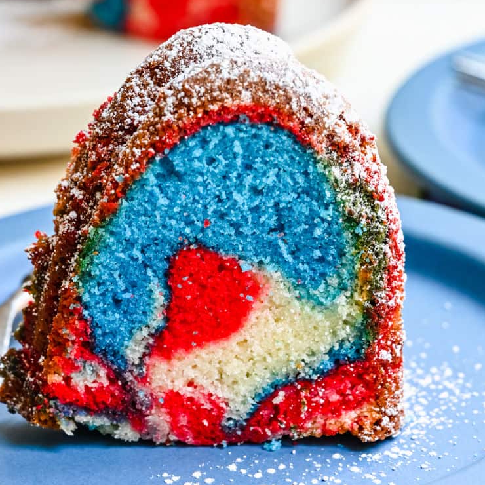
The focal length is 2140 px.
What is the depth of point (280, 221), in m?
0.461
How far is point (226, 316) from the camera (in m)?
0.464
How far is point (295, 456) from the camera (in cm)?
45.6
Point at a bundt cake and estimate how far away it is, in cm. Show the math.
Location: (216, 261)
Opposite edges: (156, 442), (287, 49)
Span in pixels = √((287 − 156)² + (442 − 49)²) = 414 px
Physical span ≈ 8.9 cm
Distance = focal length × physical span ÷ span in pixels = 2140 × 8.9 ÷ 414 = 46.0 cm
